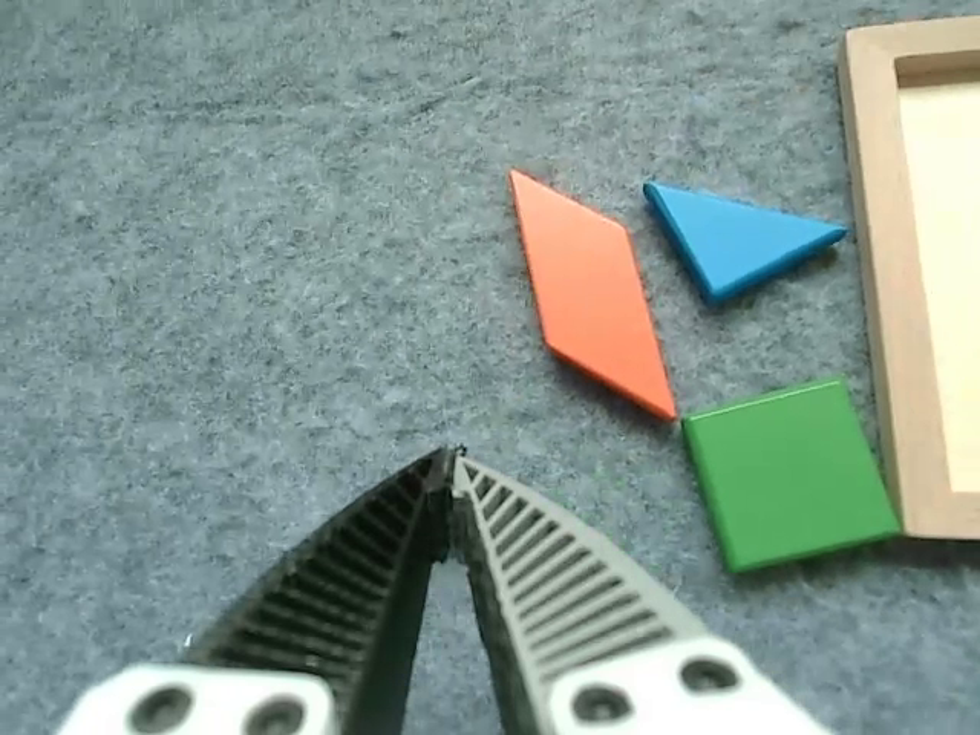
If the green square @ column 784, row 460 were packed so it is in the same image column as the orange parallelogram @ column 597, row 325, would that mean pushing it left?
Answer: Yes.
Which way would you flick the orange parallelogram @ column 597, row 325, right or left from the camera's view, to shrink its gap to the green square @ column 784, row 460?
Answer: Right.
